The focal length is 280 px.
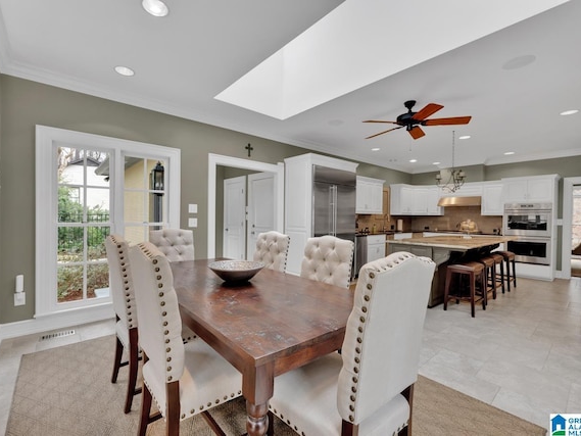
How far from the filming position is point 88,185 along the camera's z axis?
3070mm

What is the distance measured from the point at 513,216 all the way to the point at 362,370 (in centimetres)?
697

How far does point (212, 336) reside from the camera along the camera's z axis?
1.17 meters

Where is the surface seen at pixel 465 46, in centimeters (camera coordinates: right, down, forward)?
(141, -139, 232)

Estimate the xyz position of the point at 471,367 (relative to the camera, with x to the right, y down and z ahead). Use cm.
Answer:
(150, 125, 239)

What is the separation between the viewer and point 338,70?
3247 mm

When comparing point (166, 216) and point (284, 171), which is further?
point (284, 171)

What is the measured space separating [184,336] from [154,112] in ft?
9.29

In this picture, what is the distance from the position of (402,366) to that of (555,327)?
136 inches

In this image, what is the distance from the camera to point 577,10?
1944mm

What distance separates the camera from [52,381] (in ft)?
6.40

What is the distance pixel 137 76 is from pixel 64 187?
143cm

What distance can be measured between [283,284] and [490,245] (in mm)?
4335

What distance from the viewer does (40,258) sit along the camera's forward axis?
107 inches

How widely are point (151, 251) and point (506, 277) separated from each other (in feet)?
21.4

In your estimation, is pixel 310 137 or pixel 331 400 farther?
pixel 310 137

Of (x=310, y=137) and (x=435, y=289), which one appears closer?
(x=435, y=289)

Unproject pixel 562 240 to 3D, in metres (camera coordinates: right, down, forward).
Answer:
(5.59, 0.46, 5.96)

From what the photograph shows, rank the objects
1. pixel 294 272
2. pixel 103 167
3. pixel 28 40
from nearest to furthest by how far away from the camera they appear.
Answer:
pixel 28 40, pixel 103 167, pixel 294 272

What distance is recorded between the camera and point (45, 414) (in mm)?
1635

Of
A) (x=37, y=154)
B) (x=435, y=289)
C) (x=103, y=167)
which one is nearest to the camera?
(x=37, y=154)

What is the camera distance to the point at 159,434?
152 cm

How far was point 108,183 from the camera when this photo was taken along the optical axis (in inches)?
126
